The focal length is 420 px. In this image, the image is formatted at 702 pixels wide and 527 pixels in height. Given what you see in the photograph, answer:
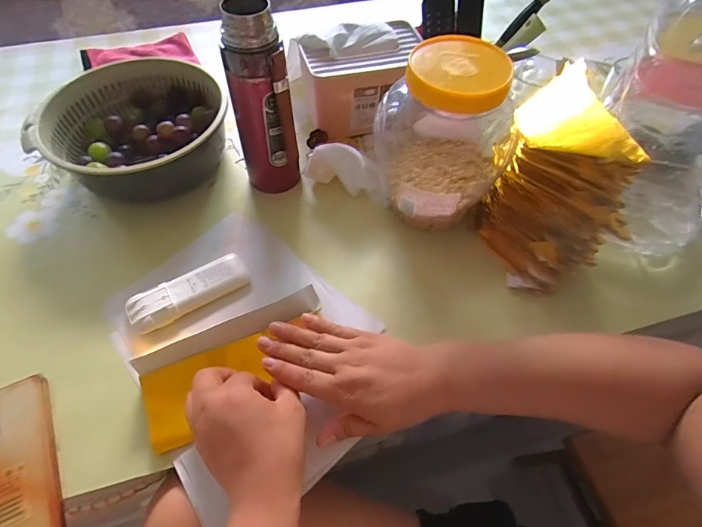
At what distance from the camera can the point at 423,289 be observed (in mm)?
481

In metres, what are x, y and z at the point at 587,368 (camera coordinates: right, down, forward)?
(0.188, 0.083, 0.335)

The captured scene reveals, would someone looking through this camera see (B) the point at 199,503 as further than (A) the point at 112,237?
No

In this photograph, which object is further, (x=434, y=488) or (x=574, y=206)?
(x=434, y=488)

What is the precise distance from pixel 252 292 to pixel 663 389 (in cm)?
37.4

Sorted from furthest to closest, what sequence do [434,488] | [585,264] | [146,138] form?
1. [434,488]
2. [146,138]
3. [585,264]

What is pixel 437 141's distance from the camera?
1.700ft

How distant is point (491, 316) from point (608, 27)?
0.709m

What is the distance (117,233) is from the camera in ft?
1.708

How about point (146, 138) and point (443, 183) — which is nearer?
point (443, 183)

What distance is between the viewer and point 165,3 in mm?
1091

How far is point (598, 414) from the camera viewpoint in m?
0.337

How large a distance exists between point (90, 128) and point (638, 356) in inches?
26.49

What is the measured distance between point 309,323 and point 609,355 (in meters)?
0.255

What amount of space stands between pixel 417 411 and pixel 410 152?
0.308 metres

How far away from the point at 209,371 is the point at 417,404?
0.182m

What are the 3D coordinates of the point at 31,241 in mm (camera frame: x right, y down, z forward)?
(-383, -27, 503)

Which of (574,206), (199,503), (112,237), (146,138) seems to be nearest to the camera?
(199,503)

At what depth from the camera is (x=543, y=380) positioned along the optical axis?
1.114 feet

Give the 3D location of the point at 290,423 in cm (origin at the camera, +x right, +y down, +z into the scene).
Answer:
(-4.9, 12.8, 33.6)

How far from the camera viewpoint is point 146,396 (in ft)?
1.273

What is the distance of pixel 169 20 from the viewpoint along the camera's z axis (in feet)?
3.665

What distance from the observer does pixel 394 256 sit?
19.36 inches
